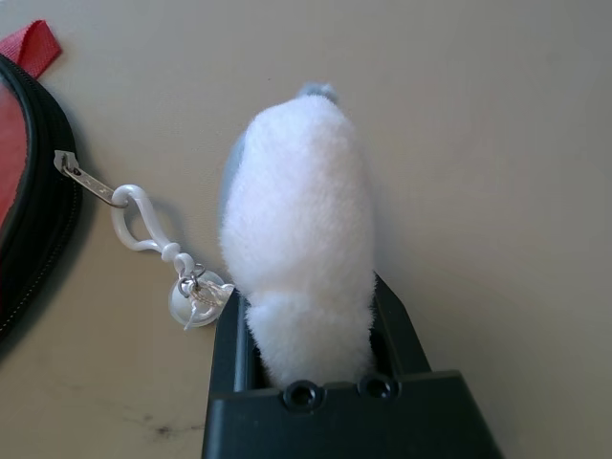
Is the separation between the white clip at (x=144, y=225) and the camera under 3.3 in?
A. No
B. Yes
A
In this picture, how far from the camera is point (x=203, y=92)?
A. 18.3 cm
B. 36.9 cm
A
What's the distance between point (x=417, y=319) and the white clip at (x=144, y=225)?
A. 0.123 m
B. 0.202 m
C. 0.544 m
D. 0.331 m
A
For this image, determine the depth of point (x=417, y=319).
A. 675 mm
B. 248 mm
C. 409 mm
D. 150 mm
D
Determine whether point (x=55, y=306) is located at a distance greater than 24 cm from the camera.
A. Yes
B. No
B
